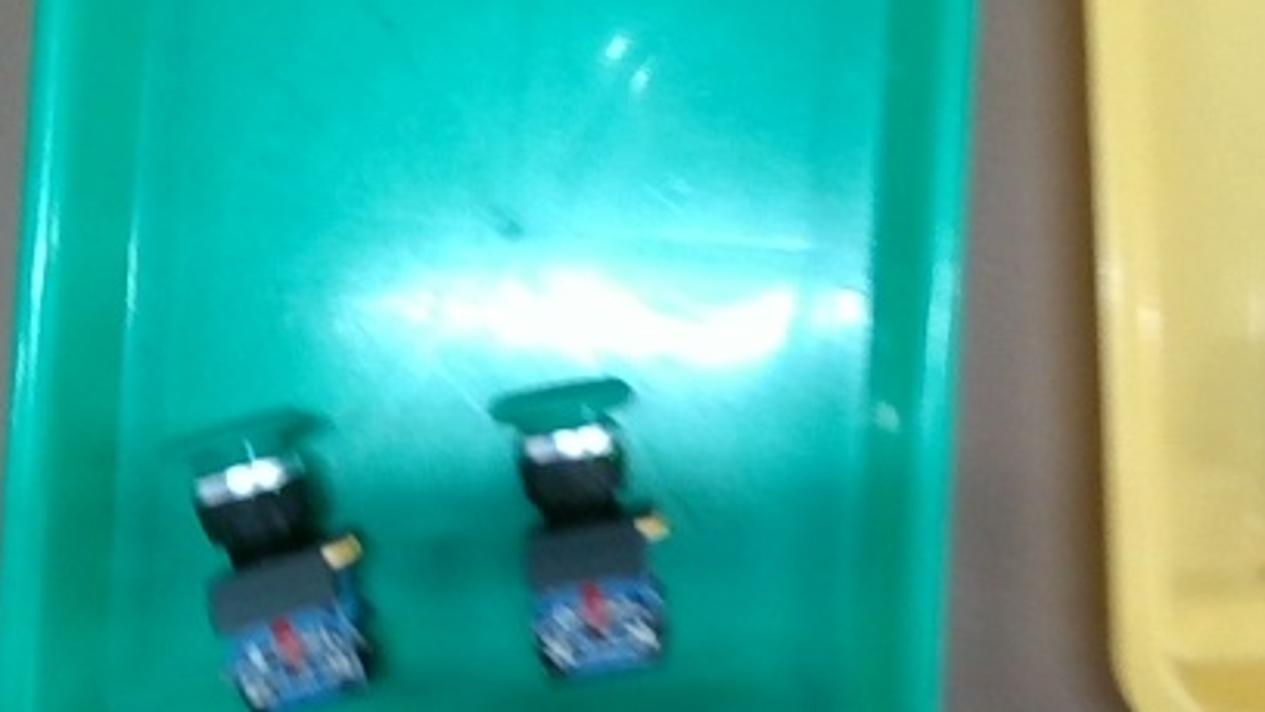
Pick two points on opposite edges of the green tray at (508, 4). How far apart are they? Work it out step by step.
Real size ~ 25.1 cm
Edge pixels: (25, 211), (959, 260)
Size in the image = sqrt((959 - 25)**2 + (260 - 211)**2) = 935 px
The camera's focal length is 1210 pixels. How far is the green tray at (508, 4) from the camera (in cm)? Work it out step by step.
Depth = focal length * real size / size in the image = 1210 * 25.1 / 935 = 32.5 cm
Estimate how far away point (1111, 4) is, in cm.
33.6
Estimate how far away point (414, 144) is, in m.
0.347
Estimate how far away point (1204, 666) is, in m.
0.362
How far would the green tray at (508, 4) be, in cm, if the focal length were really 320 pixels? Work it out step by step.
Depth = focal length * real size / size in the image = 320 * 25.1 / 935 = 8.6 cm
